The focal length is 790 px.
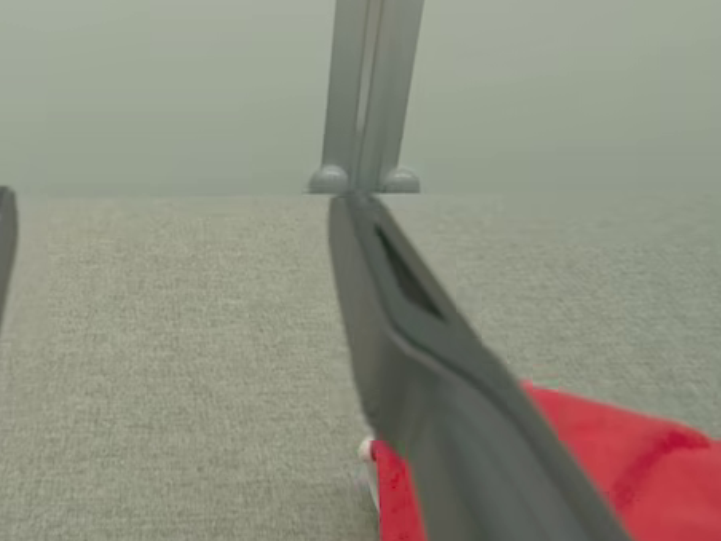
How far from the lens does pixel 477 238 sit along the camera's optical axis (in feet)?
1.501

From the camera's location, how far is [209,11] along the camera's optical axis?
692 mm

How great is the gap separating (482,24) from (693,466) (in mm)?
566

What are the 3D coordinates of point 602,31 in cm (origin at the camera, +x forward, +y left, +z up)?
(78.7, -22.1, 22.6)

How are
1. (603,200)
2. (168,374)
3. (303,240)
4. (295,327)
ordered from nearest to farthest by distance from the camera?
(168,374), (295,327), (303,240), (603,200)

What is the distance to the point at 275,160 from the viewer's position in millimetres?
793

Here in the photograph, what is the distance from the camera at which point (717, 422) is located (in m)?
0.349

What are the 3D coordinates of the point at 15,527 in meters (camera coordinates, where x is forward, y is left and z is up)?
(0.252, 0.113, -0.087)

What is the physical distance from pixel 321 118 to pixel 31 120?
0.288 meters

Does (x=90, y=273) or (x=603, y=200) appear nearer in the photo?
(x=90, y=273)

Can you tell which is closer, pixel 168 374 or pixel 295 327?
pixel 168 374

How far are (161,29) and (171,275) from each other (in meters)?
0.389

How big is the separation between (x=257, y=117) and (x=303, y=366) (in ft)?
1.539

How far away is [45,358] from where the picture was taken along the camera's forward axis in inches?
12.53

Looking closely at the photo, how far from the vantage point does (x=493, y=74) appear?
78.7cm

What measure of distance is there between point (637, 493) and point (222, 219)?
0.872 ft

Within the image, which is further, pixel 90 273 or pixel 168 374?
pixel 90 273

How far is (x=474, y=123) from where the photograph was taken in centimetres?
81.3

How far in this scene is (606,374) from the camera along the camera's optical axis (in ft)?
1.195

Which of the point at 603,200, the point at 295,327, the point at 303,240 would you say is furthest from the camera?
the point at 603,200

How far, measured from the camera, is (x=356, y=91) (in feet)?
2.535

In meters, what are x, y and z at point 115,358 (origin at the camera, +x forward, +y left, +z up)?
(0.325, 0.102, -0.038)

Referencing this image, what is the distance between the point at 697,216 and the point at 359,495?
32.3 centimetres
